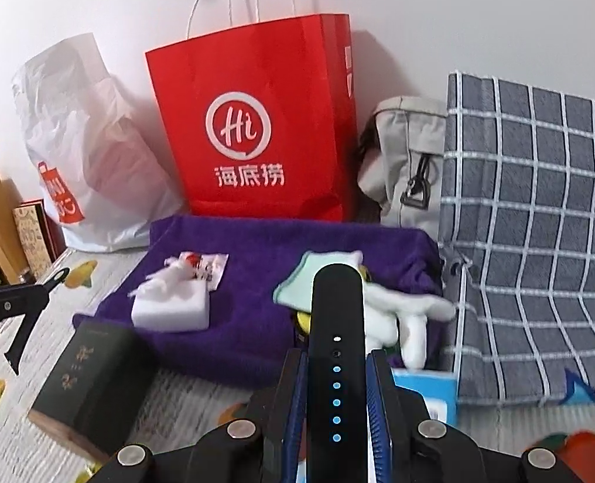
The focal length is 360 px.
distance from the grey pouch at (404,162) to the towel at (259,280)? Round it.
~0.21 m
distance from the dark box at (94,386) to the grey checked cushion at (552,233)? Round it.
~0.44 m
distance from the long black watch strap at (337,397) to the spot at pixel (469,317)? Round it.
~0.21 m
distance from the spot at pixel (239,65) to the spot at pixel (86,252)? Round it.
~0.40 m
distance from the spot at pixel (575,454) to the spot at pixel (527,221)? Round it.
~0.22 m
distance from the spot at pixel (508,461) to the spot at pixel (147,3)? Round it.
~0.65 m
